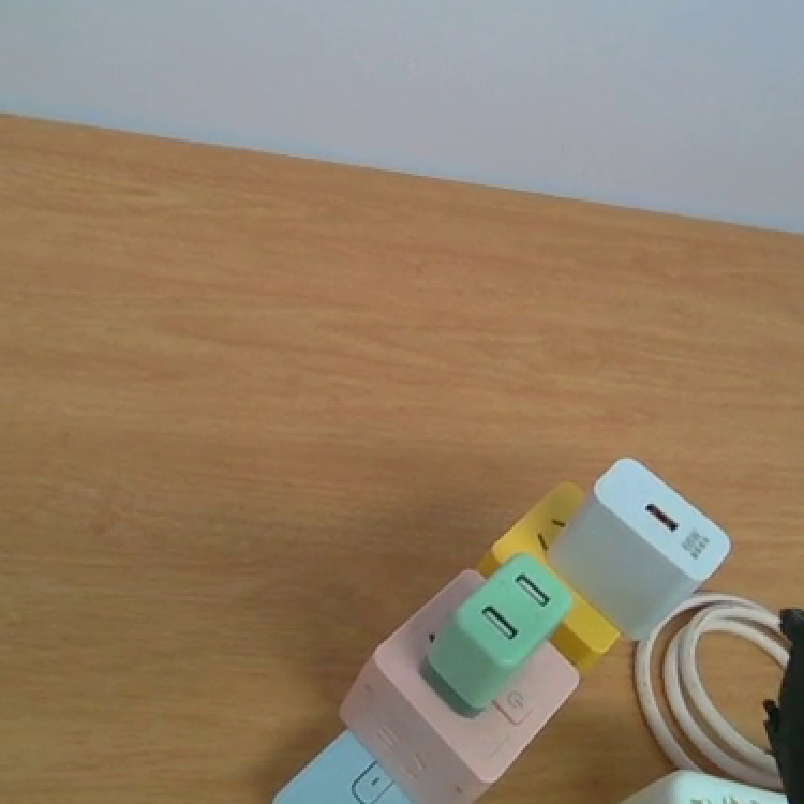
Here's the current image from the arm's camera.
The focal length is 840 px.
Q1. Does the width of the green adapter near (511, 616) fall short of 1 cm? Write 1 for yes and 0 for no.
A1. 0

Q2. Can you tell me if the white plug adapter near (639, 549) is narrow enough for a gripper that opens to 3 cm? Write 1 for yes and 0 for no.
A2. 0

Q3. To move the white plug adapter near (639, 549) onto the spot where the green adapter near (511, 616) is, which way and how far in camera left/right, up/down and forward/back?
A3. Left: 5.1 cm / down: 1.4 cm / back: 3.1 cm.

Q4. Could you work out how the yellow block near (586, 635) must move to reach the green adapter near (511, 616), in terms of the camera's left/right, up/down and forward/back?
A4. Left: 3.8 cm / up: 2.4 cm / back: 5.3 cm.

